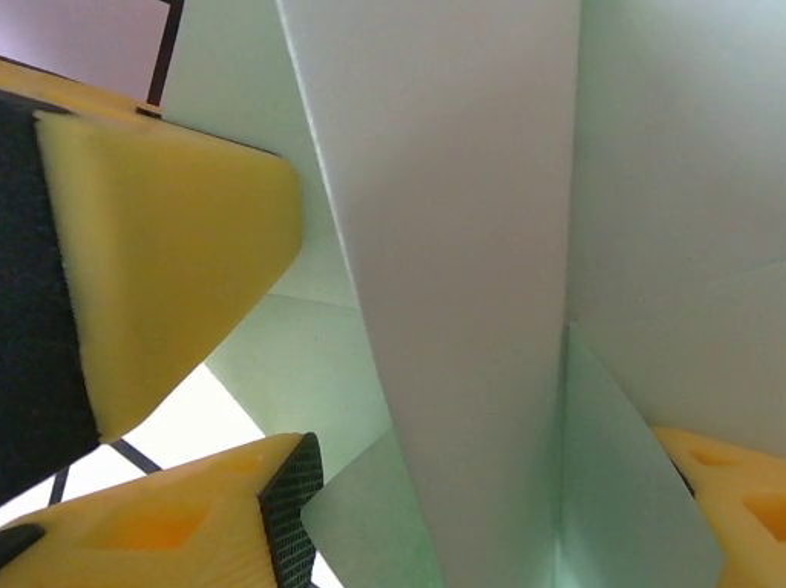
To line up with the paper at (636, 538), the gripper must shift right.
